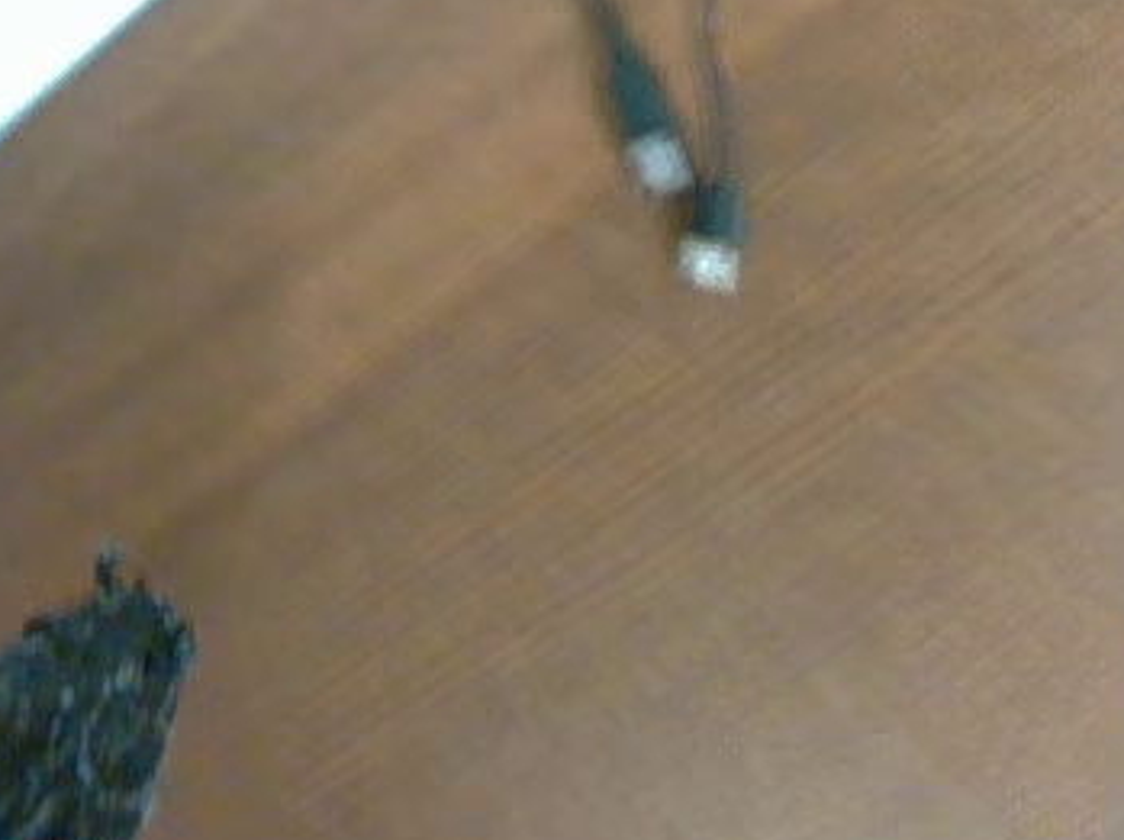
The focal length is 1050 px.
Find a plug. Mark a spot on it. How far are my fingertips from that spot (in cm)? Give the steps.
Where the fingertips would meet: pixel (683, 654), depth ≈ 9.5 cm
Plug: pixel (710, 246), depth ≈ 29.4 cm
Ahead = object depth − fingertip depth = 29.4 − 9.5 = 19.9 cm
Right of the fingertips ≈ 0.5 cm
Down from the fingertips ≈ -4.5 cm
Distance = √(ahead² + right² + down²) = √(19.9² + 0.5² + (-4.5)²) = 20.4 cm
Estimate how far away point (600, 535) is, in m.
0.298
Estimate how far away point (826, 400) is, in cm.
28.7
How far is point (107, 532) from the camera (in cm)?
33.3
